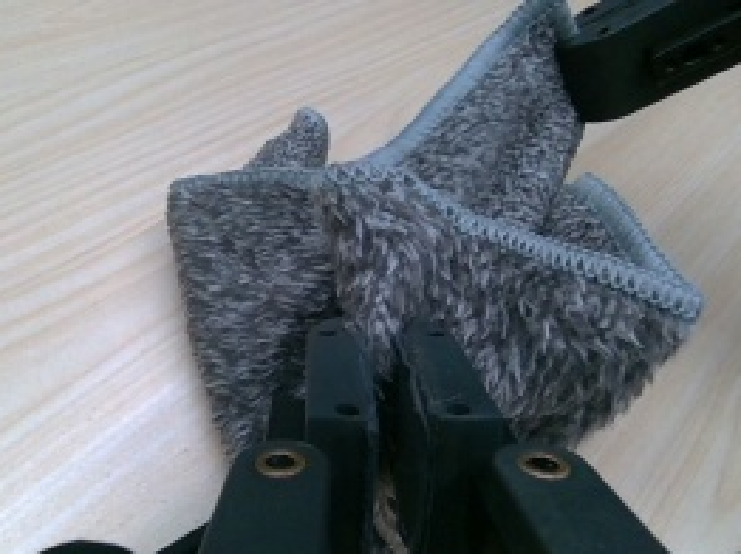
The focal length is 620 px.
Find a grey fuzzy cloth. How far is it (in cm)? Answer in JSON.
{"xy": [439, 233], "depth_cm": 10.9}
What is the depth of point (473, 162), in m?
0.131
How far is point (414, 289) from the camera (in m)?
0.109
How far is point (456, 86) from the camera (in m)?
0.131
